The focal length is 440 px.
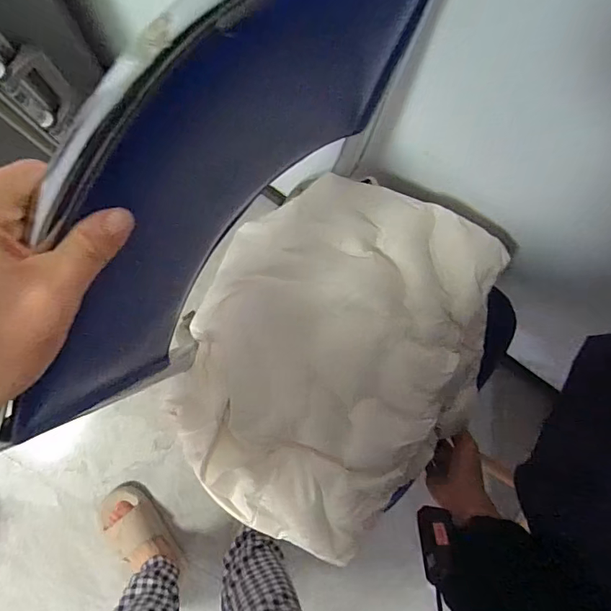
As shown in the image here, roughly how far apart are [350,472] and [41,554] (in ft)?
2.917

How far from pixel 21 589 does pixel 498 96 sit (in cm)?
129.8

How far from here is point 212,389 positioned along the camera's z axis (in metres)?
0.437

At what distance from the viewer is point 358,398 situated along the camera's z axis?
0.428 m

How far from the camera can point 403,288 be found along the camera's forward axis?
466 mm

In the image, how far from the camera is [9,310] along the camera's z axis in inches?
6.35

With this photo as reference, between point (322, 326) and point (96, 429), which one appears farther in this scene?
point (96, 429)

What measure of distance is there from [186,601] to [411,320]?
95.5 centimetres

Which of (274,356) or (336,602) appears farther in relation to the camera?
(336,602)

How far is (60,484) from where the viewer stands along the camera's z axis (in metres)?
0.978

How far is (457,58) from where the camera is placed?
665 millimetres

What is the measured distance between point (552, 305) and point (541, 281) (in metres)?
0.036

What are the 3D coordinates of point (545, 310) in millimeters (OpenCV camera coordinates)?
(322, 6, 590)

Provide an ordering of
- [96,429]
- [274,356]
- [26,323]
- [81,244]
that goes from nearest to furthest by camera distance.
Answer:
[26,323] → [81,244] → [274,356] → [96,429]

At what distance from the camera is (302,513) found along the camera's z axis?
1.428 ft

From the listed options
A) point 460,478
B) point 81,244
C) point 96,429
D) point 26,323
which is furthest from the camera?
point 96,429

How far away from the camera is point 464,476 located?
53.5cm

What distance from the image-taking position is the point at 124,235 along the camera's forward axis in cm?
20.7

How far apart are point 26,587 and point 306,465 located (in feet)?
2.943

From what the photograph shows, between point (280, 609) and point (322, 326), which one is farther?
point (280, 609)

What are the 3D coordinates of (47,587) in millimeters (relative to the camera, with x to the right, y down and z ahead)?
(-554, 605, 944)

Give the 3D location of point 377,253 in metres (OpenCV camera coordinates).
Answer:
(0.075, -0.054, 0.462)

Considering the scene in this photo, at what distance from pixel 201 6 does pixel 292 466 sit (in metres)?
0.384
